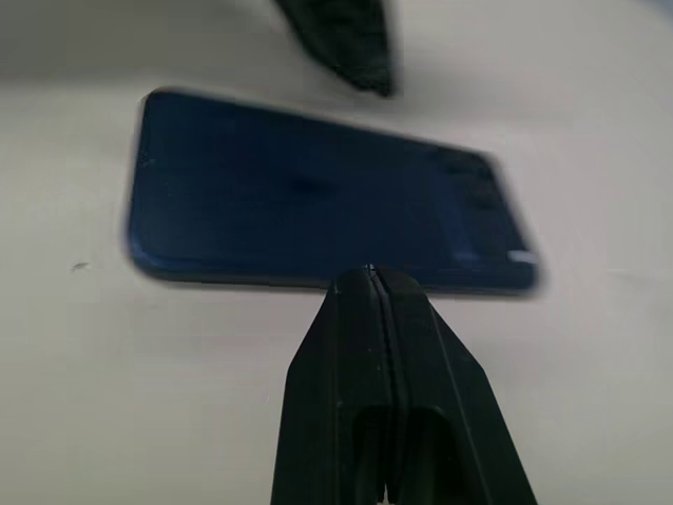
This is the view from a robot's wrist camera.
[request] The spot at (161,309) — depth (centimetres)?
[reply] Roughly 11.8cm.
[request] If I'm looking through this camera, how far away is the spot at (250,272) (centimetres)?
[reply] 13.1cm from the camera.
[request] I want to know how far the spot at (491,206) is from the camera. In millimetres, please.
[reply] That's 194mm.
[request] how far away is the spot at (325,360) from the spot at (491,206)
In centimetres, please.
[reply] Best guess: 15.4cm.
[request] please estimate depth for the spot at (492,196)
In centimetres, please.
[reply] Its depth is about 19.9cm.
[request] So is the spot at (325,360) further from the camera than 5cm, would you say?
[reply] Yes
